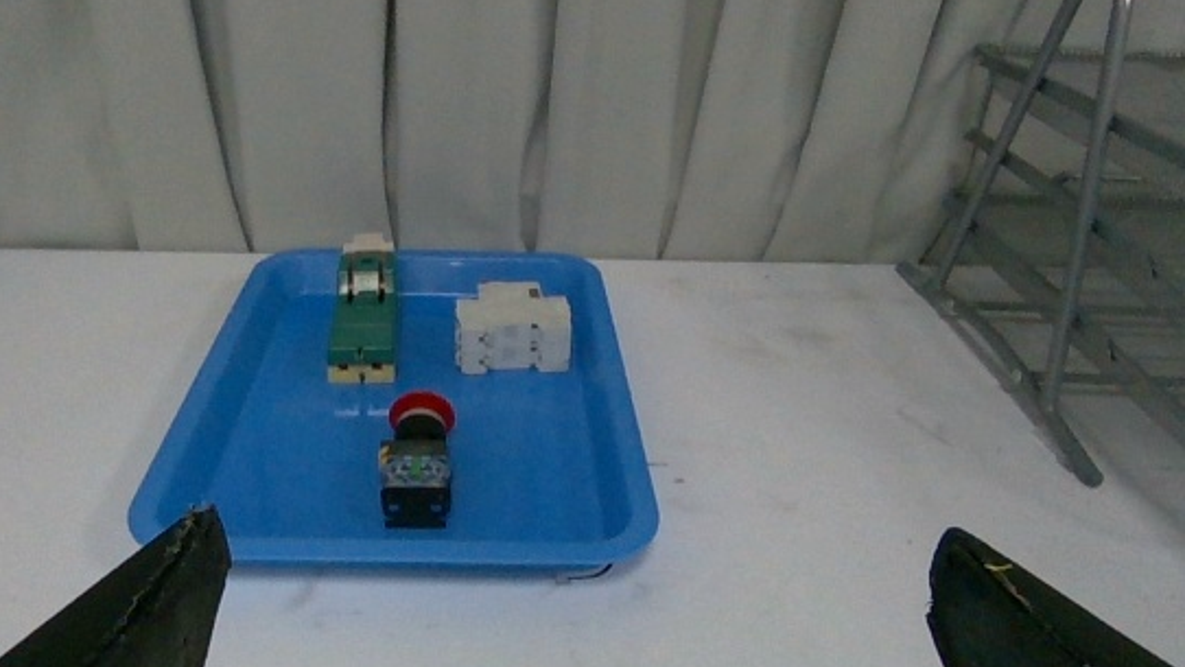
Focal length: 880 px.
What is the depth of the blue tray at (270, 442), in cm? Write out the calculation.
Real span: about 26.4 cm
Opposite edges: (185, 403), (633, 415)
Span in pixels = sqrt((633 - 185)^2 + (415 - 403)^2) = 448 px
Distance from the camera = focal length * real span / span in pixels = 880 * 26.4 / 448 = 51.9 cm
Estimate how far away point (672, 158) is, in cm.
70.2
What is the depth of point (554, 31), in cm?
64.4
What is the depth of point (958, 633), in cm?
9.2
